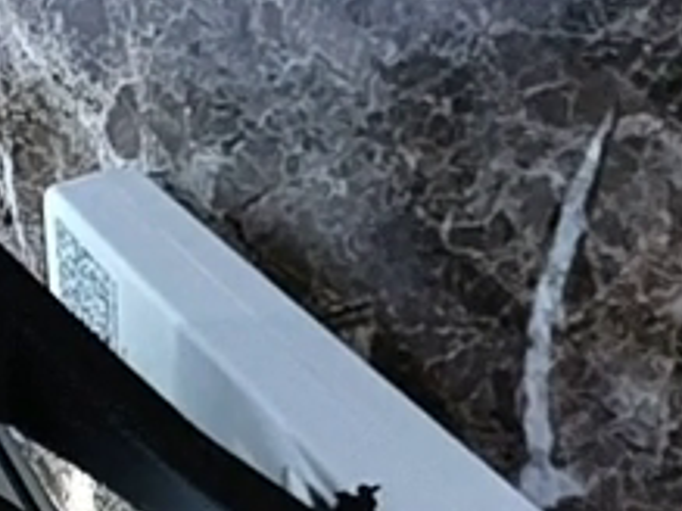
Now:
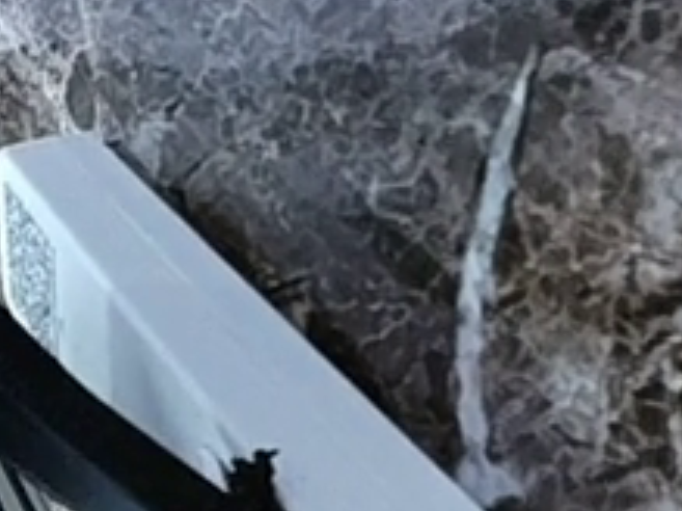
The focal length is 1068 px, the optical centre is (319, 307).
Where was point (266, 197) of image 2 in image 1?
[331, 230]
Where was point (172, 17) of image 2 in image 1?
[234, 59]
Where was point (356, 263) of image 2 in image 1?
[425, 291]
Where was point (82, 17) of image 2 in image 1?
[128, 52]
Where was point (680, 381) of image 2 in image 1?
out of view
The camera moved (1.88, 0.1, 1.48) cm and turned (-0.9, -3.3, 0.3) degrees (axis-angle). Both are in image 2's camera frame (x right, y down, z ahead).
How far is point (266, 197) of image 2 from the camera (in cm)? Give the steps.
Match in image 1: (331, 230)
Lens distortion: small
With the camera's turn undone = (331, 230) rotated by (0.9, 3.3, -0.3) degrees = (392, 213)
Parallax in x = 392 − 266 = 126 px
Pixels from centre = 392 − 319 = 73 px
Depth = (focal length × move right − pixels from centre × move ahead) / parallax = (1068 × 1.88 − 73 × 1.48) / 126 = (2007.84 − 108.04) / 126 = 1899.8 / 126 = 15.1 cm
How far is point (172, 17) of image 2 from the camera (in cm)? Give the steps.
Match in image 1: (234, 59)
Lens distortion: too large to triangulate
Estimated depth ≈ 16.5 cm
